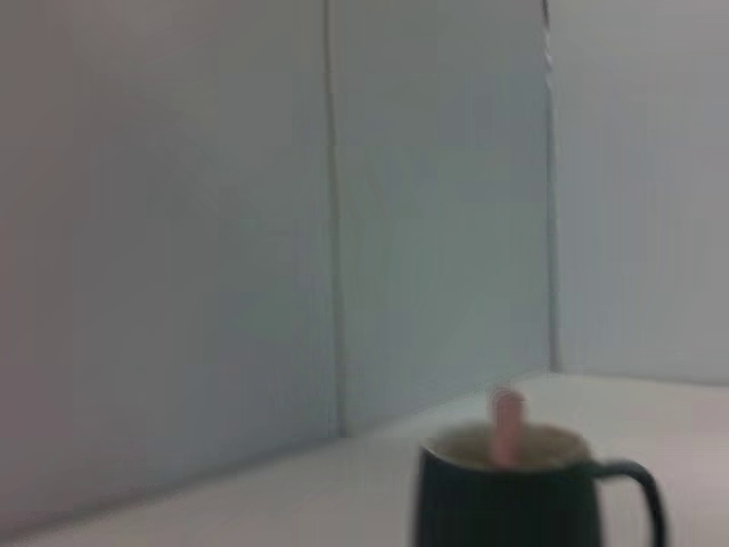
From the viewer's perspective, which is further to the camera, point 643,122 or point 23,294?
point 643,122

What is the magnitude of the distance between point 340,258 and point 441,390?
0.703 feet

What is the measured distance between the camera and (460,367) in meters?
0.807

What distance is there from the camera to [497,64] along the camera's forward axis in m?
0.848

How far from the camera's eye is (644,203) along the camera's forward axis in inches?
33.58

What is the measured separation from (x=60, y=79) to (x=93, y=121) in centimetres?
3.5

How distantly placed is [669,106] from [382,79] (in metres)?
0.358

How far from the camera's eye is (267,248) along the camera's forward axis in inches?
24.08

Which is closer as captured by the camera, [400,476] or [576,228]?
[400,476]

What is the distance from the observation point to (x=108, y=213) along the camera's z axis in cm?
52.1

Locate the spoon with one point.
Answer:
(507, 423)

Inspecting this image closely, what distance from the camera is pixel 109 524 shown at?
50.2 cm

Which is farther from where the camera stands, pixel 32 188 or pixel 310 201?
pixel 310 201

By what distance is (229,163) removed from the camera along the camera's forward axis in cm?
58.5

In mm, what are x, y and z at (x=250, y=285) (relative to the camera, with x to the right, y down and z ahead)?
(-93, 8, 600)

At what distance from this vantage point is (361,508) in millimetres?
489

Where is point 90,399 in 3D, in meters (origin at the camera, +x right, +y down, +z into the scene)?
(-0.198, 0.092, 0.520)

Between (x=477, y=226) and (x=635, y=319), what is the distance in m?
0.236
